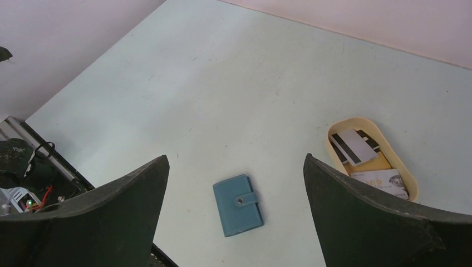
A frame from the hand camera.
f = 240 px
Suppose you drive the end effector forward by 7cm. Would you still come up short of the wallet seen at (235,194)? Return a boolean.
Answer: true
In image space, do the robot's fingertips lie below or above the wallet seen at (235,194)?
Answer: above
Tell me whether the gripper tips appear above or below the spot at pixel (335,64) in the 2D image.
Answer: below
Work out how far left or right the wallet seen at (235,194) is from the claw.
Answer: left: 0.4cm
